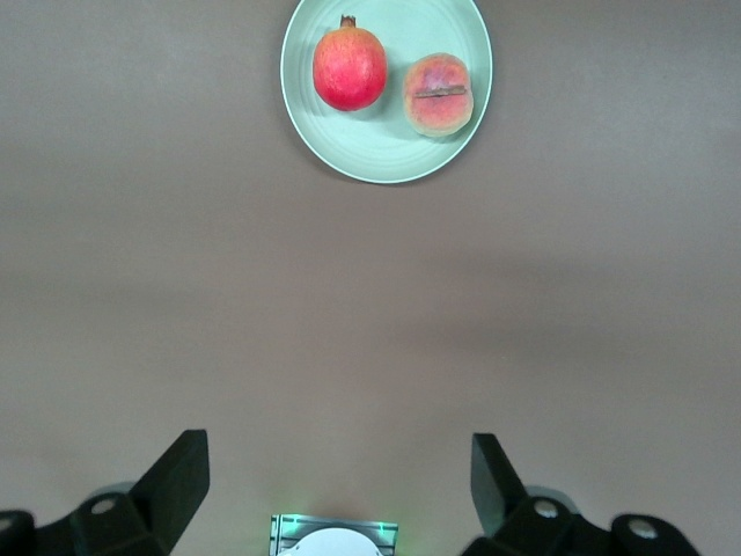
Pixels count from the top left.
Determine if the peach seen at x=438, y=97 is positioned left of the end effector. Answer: nope
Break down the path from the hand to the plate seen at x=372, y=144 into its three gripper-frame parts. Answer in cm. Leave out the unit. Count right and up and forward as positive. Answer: [+1.3, +17.4, +37.3]
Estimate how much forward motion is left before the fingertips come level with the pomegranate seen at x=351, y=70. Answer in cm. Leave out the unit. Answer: 29.8
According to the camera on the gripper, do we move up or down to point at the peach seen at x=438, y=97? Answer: up
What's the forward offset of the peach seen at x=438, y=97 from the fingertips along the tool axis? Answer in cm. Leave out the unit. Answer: 30.6
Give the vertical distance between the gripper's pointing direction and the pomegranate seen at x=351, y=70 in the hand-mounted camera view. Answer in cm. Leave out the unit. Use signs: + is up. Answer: +23.1
